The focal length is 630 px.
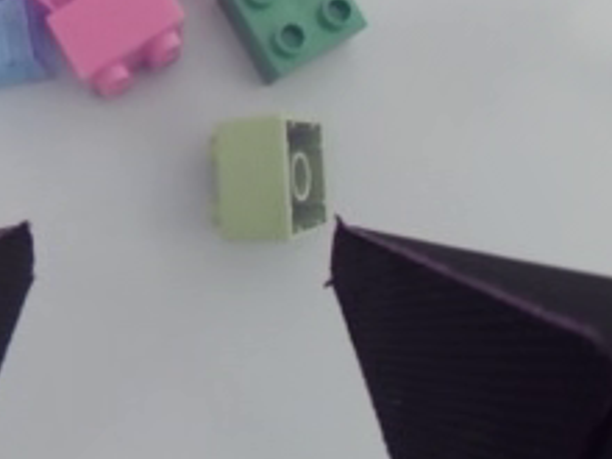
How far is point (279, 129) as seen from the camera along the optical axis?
155 millimetres

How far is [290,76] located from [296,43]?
0.065 feet

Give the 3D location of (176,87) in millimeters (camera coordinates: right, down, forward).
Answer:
(-38, -42, 181)

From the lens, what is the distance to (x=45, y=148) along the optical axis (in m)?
0.173

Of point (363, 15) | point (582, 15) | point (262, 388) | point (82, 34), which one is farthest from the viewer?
point (582, 15)

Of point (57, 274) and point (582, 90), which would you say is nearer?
point (57, 274)

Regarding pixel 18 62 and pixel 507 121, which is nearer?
pixel 18 62

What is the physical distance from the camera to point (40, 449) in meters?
0.180

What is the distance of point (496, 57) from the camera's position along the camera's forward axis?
20.7cm

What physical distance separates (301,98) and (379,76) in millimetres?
27

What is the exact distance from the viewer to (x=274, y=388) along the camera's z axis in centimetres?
19.7

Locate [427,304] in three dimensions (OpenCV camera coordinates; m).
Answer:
(0.016, 0.010, 0.083)

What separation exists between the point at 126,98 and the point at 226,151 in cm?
4.0

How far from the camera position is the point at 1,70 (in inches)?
5.81

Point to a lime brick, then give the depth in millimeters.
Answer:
(271, 173), 157 millimeters

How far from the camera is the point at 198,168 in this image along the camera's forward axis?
0.185 m

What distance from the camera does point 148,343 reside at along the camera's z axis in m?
0.186

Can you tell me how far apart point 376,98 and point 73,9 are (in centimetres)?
9.8
